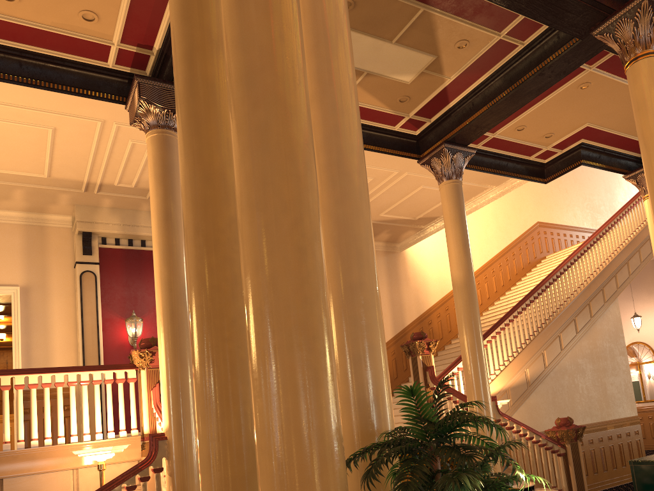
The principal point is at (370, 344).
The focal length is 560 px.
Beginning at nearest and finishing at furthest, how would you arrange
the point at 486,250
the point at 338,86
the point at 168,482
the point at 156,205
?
the point at 338,86, the point at 168,482, the point at 156,205, the point at 486,250

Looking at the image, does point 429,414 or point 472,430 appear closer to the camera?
point 429,414

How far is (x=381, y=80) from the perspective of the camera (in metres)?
7.09

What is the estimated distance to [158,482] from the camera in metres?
5.61

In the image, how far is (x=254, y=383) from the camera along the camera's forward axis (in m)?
2.16

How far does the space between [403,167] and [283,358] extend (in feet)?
27.8

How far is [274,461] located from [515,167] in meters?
9.09

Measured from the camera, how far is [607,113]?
340 inches

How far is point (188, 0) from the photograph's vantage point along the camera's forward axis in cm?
308

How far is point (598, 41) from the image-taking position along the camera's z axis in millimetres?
6358

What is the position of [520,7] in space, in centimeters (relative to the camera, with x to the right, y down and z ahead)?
(148, -343, 566)

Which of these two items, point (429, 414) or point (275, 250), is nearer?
point (275, 250)

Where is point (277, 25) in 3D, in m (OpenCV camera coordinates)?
(-0.41, -1.32, 2.31)

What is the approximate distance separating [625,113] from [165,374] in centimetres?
782

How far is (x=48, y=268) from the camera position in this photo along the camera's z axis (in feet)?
32.7

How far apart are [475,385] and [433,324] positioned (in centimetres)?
654

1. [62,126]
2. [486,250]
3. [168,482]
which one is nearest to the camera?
[168,482]

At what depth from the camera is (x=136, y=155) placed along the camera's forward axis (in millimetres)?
8385

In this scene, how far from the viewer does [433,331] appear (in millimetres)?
14421

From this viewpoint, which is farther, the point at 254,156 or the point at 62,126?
the point at 62,126

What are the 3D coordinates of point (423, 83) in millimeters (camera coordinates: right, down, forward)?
(646, -3414, 7267)

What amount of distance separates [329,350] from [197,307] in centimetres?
102

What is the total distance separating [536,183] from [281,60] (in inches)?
666
